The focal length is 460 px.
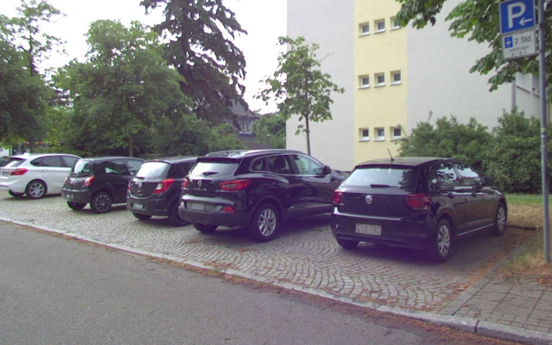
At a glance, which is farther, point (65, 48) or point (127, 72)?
point (65, 48)

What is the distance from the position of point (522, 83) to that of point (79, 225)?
21374mm

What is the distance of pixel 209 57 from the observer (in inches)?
1861

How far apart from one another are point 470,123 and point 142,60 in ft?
49.6

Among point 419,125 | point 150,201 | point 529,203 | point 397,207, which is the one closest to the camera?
point 397,207

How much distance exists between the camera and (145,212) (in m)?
10.0

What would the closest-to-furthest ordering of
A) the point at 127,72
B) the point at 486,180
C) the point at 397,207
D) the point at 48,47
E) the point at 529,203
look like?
the point at 397,207
the point at 486,180
the point at 529,203
the point at 127,72
the point at 48,47

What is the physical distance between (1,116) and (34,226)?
50.5ft

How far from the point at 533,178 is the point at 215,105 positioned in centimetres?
3184

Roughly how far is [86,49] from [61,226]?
1302 cm

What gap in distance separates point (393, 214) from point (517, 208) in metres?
5.93

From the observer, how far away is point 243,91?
47.1 metres

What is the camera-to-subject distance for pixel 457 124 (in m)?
21.3

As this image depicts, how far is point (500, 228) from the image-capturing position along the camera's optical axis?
27.1ft

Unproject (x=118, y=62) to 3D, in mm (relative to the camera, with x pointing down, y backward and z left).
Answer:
(-4649, -19457, 6833)

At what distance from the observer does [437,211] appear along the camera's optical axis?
6.23m

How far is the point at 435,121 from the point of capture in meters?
21.9

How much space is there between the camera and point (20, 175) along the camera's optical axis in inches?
605

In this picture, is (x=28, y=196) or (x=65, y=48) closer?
(x=28, y=196)

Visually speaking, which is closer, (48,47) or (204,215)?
(204,215)

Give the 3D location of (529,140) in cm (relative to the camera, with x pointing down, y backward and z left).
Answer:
(-115, -1700, -928)

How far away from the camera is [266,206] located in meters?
8.16

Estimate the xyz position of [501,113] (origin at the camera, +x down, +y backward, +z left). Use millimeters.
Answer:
(-2526, -20062, -9781)
